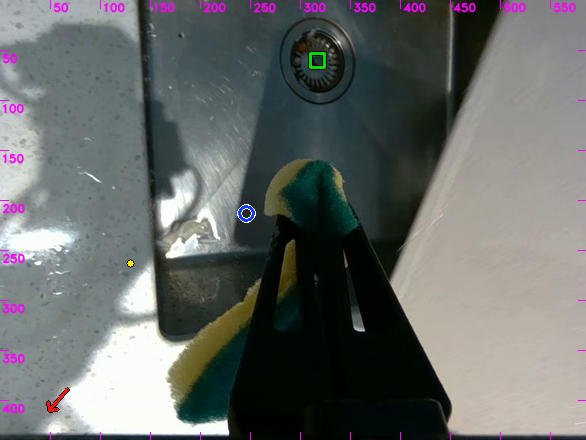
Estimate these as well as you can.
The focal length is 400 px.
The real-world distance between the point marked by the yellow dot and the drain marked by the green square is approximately 41 centimeters.
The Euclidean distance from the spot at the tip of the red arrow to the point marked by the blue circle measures 32 centimeters.
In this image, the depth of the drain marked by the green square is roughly 57 centimeters.
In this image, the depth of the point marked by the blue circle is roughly 53 centimeters.
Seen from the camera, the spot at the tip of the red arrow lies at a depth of 27 centimeters.
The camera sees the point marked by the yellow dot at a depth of 29 centimeters.
